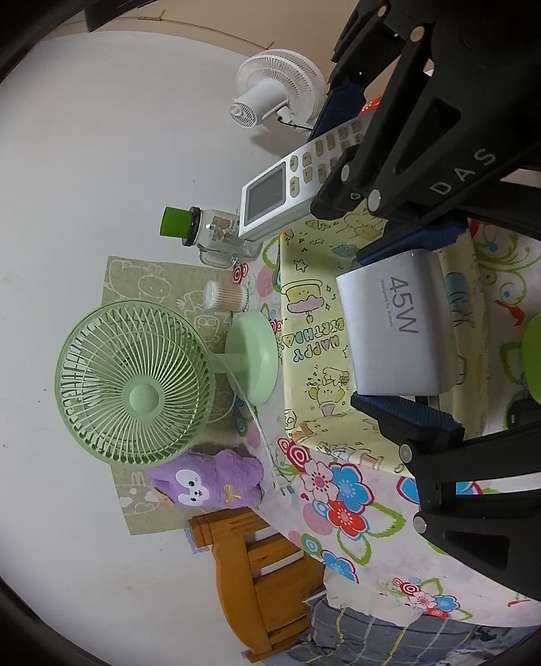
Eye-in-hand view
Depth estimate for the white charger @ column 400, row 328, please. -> 0.093 m
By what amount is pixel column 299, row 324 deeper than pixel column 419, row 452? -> 0.169 m
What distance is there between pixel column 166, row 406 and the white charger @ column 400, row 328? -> 0.273 m
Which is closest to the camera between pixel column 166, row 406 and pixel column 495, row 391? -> pixel column 495, row 391
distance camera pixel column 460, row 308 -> 0.109 m
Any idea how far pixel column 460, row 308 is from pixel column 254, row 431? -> 0.438 m
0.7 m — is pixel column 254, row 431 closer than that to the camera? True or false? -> true
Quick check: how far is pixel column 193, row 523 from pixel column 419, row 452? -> 0.571 m
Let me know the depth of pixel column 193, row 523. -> 0.409 m
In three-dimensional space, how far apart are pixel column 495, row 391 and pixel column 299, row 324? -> 0.188 m
